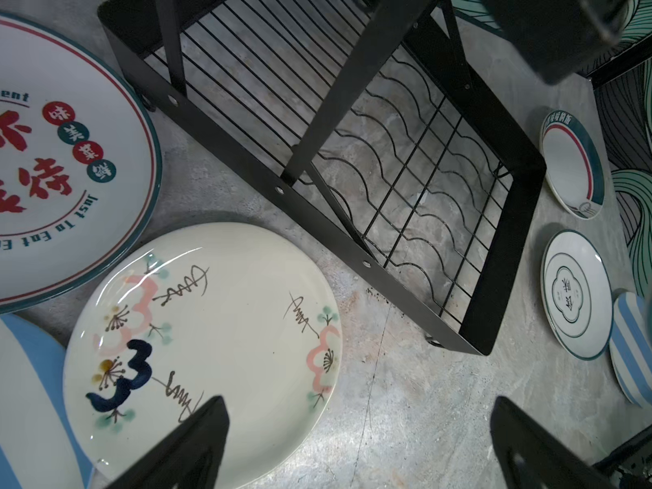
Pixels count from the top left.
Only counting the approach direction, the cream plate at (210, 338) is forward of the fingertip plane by 11.9 centimeters.
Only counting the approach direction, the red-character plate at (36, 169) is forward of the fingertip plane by 14.8 centimeters.
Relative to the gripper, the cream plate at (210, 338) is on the left.
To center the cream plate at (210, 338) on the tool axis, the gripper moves 12.5 centimeters left and 8.0 centimeters down.
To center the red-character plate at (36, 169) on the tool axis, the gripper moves 23.5 centimeters left and 4.8 centimeters up.
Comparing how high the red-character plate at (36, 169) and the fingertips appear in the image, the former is higher.
